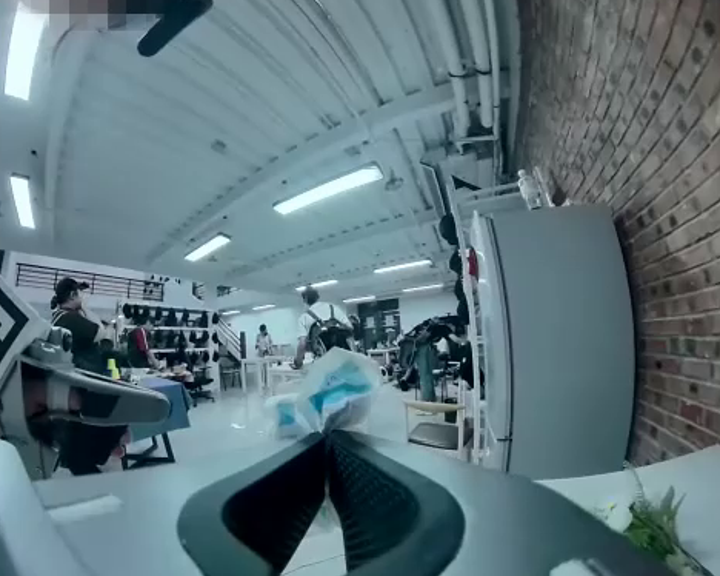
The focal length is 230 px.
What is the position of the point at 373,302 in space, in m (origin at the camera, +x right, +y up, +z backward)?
(0.287, -0.314, -5.070)

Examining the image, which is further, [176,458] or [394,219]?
[394,219]

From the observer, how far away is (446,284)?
4.503 metres

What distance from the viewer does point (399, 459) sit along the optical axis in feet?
0.246

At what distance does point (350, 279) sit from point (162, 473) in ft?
14.147

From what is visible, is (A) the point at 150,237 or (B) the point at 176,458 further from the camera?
(A) the point at 150,237

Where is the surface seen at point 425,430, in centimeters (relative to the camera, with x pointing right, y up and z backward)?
(46.6, -94.8, -138.9)

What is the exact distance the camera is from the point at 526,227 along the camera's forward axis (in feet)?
2.527

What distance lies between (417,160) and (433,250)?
2.425 meters

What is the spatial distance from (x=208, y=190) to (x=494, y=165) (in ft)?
10.097

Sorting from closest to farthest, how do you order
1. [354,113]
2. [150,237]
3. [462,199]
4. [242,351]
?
[462,199] → [354,113] → [150,237] → [242,351]

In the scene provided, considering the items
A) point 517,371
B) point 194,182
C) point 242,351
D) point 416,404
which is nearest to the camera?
point 517,371

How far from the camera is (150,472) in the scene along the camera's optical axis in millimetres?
1039

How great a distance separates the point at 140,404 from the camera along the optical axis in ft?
0.426

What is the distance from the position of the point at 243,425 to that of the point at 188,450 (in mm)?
876

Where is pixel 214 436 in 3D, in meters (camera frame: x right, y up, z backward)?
(-1.650, -1.683, -2.021)

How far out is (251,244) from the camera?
3.874 metres

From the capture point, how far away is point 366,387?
0.103 m

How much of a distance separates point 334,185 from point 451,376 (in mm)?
3672

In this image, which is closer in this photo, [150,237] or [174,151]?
[174,151]

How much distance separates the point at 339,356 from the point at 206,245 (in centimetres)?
372.8

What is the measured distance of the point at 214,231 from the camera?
3237mm

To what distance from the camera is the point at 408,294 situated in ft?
15.837
